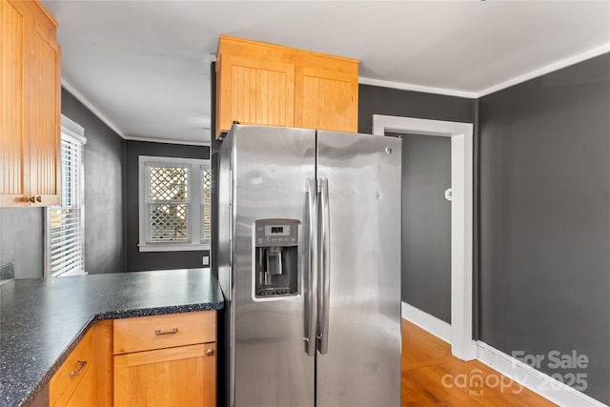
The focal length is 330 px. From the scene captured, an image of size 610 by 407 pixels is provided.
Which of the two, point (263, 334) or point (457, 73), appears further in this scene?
point (457, 73)

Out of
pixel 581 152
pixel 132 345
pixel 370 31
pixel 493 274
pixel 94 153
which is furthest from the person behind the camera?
pixel 94 153

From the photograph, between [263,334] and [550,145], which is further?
[550,145]

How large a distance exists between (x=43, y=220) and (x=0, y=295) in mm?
823

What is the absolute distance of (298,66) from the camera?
204 centimetres

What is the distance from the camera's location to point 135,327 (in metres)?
1.53

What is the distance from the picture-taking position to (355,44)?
1961 millimetres

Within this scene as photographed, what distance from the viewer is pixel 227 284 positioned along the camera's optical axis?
5.34ft

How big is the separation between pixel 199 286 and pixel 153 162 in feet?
12.5

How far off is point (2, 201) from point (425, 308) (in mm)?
3609

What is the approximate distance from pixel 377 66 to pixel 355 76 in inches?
9.0

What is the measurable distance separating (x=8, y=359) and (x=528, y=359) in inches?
120

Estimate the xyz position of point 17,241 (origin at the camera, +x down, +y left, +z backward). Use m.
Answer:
(0.23, 1.77, -2.04)

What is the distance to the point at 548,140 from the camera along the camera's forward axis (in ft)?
7.64

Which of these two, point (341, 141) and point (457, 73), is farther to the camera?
point (457, 73)

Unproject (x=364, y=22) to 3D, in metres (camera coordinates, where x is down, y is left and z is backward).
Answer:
(-0.94, -0.31, -1.71)

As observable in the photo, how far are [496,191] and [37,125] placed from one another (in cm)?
304

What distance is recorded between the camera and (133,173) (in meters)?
5.06

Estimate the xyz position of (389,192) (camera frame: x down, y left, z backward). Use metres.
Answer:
(-0.06, -0.45, -1.77)

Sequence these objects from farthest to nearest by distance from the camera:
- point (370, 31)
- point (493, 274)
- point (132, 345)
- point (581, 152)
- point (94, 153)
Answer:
point (94, 153), point (493, 274), point (581, 152), point (370, 31), point (132, 345)

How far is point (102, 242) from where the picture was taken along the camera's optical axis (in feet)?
12.8

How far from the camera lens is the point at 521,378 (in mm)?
2500

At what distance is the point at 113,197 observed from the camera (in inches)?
175
